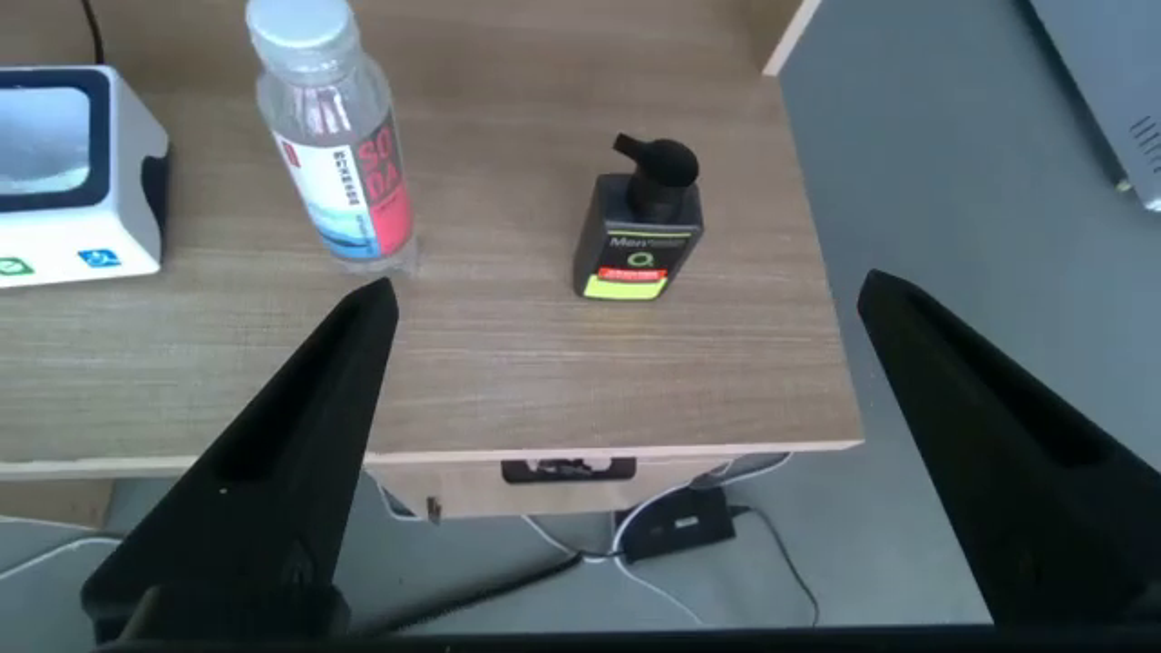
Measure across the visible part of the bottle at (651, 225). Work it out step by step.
True size ≈ 6.9 cm
Edges: (590, 207), (696, 239)
Size in the image = √((696 - 590)² + (239 - 207)²) = 111 px
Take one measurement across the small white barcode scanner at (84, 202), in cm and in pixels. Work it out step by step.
True size ≈ 13.2 cm
Edges: (84, 68), (84, 280)
Size in the image = 280 - 68 = 212 px
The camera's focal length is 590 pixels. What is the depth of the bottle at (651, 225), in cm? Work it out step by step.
Depth = focal length × true size / size in the image = 590 × 6.9 / 111 = 36.7 cm
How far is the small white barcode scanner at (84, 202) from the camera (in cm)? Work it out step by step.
Depth = focal length × true size / size in the image = 590 × 13.2 / 212 = 36.7 cm
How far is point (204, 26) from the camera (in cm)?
45.5
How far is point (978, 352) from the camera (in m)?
0.10
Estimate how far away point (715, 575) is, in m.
1.03
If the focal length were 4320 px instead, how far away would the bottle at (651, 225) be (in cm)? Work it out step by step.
Depth = focal length × true size / size in the image = 4320 × 6.9 / 111 = 268.5 cm
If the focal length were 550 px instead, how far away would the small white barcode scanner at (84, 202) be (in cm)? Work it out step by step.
Depth = focal length × true size / size in the image = 550 × 13.2 / 212 = 34.2 cm
